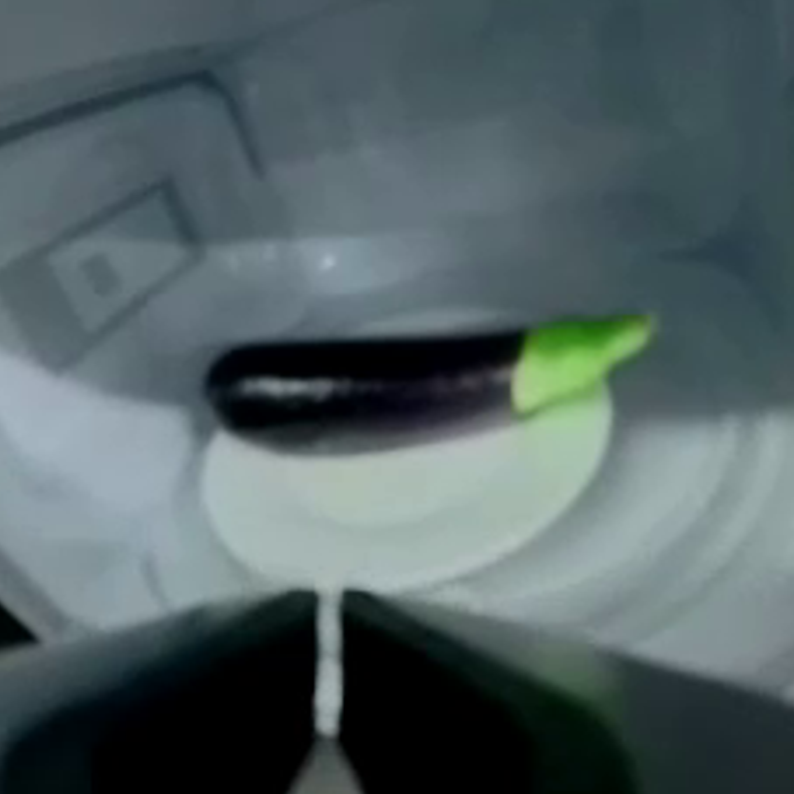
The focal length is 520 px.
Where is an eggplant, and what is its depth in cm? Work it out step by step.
Location: (351, 390)
Opposite edges: (212, 403), (606, 372)
Apparent span = √((606 − 212)² + (403 − 372)²) = 395 px
Actual span ≈ 13.8 cm
Distance = focal length × actual span ÷ apparent span = 520 × 13.8 ÷ 395 = 18.2 cm
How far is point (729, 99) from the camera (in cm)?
20.7
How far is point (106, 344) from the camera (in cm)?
24.4
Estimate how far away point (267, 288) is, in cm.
33.1
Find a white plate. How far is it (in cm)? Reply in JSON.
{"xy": [421, 515], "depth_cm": 16.4}
